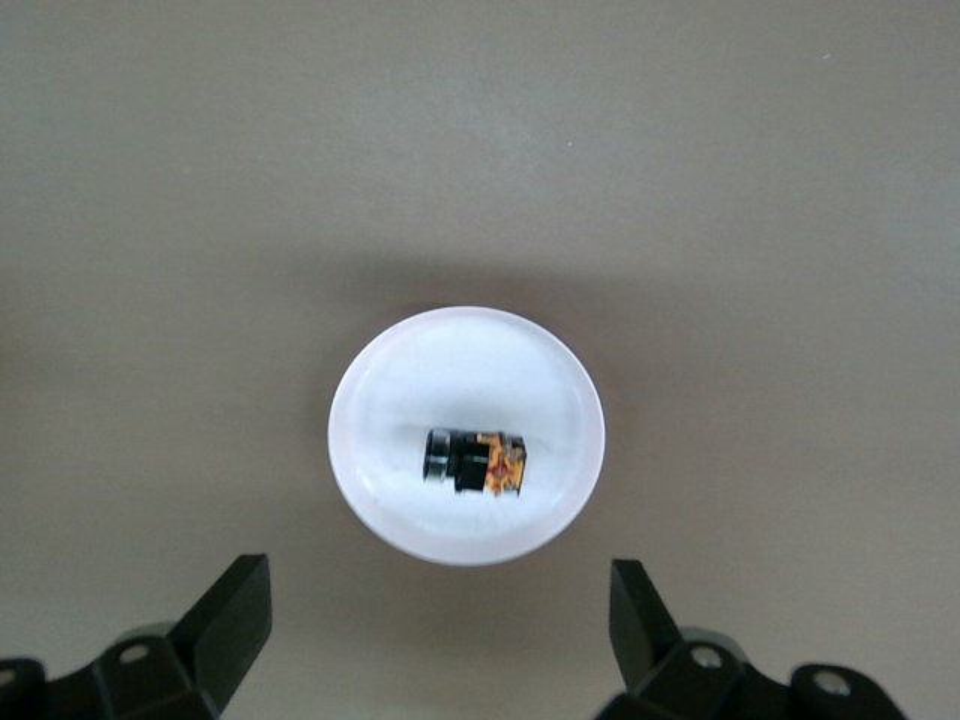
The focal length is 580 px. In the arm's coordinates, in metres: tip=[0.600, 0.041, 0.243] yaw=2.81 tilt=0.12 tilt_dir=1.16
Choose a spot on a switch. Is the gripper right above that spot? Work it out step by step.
Switch: at (477, 464)
Where the gripper would land: (466, 370)
Offset right in the image ≈ 0.007 m
Offset up in the image ≈ -0.057 m
Image right, in the arm's axes = (cos(yaw), sin(yaw)) = (cos(2.81), sin(2.81)) = (-0.946, 0.326)
Image up, in the arm's axes = (-sin(yaw), cos(yaw)) = (-0.326, -0.946)
Move = offset right × image right + offset up × image up = 0.007 × (-0.946, 0.326) + (-0.057) × (-0.326, -0.946) = (0.012, 0.056) m
Goal = tip + move = (0.600, 0.041) + (0.012, 0.056) = (0.612, 0.097) m
Length of the move = √(0.012² + 0.056²) = 0.057 m
Lined up (within 0.02 m)? 0.057 ≥ 0.02, so no
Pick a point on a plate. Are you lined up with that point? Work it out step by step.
Plate: at (467, 368)
Where the gripper would land: (466, 370)
Offset right in the image ≈ 0.001 m
Offset up in the image ≈ 0.001 m
Image right, in the arm's axes = (cos(yaw), sin(yaw)) = (cos(2.81), sin(2.81)) = (-0.946, 0.326)
Image up, in the arm's axes = (-sin(yaw), cos(yaw)) = (-0.326, -0.946)
Move = offset right × image right + offset up × image up = 0.001 × (-0.946, 0.326) + 0.001 × (-0.326, -0.946) = (-0.001, -0.001) m
Goal = tip + move = (0.600, 0.041) + (-0.001, -0.001) = (0.599, 0.040) m
Length of the move = √((-0.001)² + (-0.001)²) = 0.001 m
Lined up (within 0.02 m)? 0.001 < 0.02, so yes
